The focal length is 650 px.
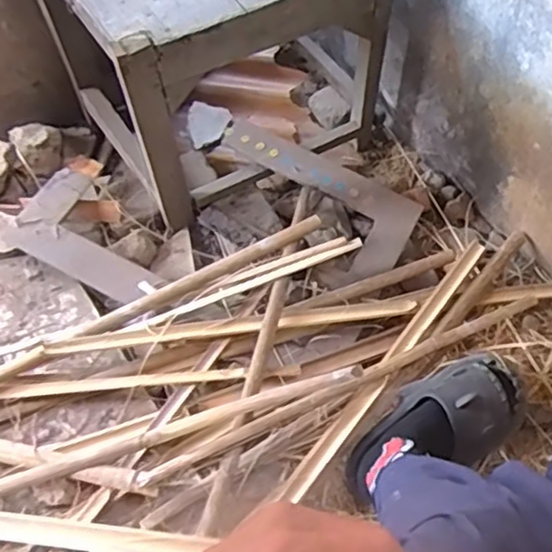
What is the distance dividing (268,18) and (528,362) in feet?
2.084

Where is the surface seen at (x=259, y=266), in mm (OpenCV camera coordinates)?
(-22, -16, 1031)

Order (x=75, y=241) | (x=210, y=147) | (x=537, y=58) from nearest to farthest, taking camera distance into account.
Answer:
(x=537, y=58) < (x=75, y=241) < (x=210, y=147)

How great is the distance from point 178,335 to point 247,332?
0.333 feet

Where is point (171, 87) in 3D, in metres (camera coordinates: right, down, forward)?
(-0.136, -0.255, 0.893)

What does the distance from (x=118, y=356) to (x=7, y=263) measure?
0.259 meters

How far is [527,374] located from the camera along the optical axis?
0.976 meters

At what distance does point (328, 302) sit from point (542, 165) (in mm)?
396

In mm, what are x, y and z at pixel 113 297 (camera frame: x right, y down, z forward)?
(-253, 31, 1089)

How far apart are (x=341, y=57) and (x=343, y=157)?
25.2cm

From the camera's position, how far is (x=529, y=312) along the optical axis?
3.391ft

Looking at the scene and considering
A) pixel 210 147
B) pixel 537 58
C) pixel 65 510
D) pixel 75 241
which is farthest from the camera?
pixel 210 147

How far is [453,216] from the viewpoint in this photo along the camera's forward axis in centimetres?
115.5

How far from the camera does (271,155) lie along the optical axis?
3.806 ft

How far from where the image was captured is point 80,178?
116.1 centimetres

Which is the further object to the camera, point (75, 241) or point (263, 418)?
point (75, 241)

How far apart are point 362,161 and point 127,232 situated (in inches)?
17.95

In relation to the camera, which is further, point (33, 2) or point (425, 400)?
point (33, 2)

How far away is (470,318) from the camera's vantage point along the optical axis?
1017 millimetres

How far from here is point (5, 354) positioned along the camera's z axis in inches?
40.17

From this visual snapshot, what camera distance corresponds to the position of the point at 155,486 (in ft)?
3.023

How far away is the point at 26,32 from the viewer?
46.08 inches

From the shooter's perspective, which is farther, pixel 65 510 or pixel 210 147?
pixel 210 147
